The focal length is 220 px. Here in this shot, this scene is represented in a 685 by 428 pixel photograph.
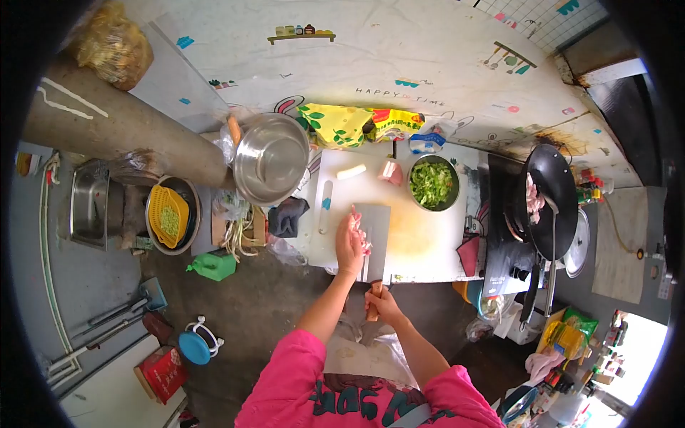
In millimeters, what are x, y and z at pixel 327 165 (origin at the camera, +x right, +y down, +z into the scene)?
(-50, -161, 572)

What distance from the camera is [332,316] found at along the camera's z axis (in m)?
0.410

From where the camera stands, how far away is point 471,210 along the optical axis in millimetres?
608

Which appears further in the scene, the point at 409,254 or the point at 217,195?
the point at 217,195

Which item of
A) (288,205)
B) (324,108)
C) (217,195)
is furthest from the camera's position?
(217,195)

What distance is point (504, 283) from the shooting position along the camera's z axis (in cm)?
54.5

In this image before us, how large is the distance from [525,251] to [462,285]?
2.046 ft

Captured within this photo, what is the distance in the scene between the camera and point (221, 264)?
1.010m

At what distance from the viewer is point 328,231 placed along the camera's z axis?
1.929 ft

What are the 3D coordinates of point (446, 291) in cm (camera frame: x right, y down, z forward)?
(65.0, 41.7, 126.5)

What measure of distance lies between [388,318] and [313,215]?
328 millimetres

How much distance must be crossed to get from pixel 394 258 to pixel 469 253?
0.764 feet

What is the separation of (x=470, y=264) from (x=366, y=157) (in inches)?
17.22

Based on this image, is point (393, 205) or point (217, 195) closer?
point (393, 205)

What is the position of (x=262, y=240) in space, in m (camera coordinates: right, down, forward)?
(-0.408, 0.072, 1.021)

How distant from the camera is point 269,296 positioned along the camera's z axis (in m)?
1.242

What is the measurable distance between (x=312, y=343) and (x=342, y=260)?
22.6cm

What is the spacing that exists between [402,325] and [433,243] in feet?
0.801

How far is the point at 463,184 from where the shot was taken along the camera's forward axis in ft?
1.957

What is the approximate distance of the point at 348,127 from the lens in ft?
1.455

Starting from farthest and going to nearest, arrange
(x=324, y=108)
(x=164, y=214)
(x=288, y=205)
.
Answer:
(x=164, y=214) → (x=288, y=205) → (x=324, y=108)

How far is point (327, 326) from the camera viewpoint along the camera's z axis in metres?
0.389
